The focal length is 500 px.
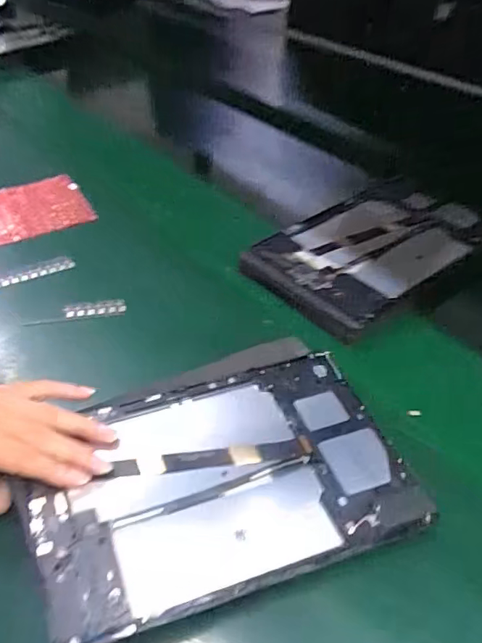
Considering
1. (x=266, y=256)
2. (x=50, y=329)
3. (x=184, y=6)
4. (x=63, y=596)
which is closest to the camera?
(x=63, y=596)

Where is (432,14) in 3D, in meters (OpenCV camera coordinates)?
(0.321, -0.515, 1.015)

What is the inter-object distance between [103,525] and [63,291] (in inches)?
11.50

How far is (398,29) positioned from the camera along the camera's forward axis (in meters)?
1.066

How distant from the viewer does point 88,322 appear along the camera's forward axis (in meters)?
0.481

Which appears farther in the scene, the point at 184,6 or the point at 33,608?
the point at 184,6

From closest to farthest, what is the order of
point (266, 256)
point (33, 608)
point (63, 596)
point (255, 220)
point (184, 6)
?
point (63, 596) < point (33, 608) < point (266, 256) < point (255, 220) < point (184, 6)

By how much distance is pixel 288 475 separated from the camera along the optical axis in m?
0.325

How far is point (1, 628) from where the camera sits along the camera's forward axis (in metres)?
0.274

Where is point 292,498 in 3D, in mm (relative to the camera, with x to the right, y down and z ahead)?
(33, 114, 314)

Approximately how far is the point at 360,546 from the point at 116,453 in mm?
164

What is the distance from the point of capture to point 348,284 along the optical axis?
1.616ft

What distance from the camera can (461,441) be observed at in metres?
0.392

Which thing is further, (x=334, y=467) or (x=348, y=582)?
(x=334, y=467)

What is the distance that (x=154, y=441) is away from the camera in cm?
33.4

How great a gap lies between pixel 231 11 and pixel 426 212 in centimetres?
102.5

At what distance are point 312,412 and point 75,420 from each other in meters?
0.167

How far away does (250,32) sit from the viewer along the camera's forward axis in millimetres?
1301

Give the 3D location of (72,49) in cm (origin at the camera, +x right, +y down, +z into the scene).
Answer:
(-35.9, -56.1, 113.2)

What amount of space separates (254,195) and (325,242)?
0.499 ft

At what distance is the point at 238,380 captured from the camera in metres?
0.378

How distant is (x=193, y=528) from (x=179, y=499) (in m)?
0.020

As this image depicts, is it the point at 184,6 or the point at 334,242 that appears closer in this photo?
the point at 334,242
